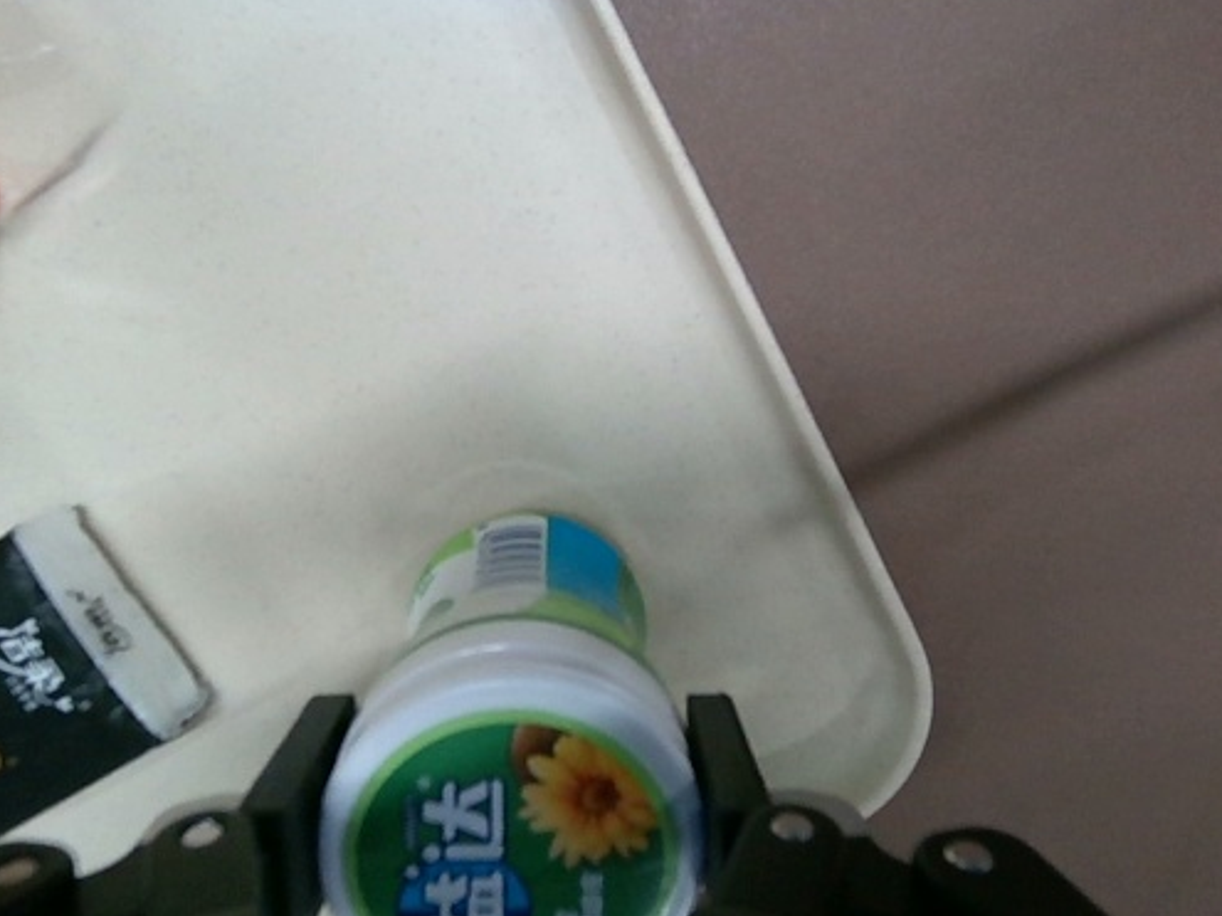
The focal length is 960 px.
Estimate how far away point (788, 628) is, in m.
0.21
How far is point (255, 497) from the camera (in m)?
0.21
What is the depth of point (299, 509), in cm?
21.1
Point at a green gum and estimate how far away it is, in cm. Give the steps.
Pixel: (514, 808)
Endpoints: (339, 753), (687, 753)
Apparent size = 687 - 339 = 348 px
True size: about 4.7 cm
Depth = focal length * true size / apparent size = 960 * 4.7 / 348 = 13.0 cm
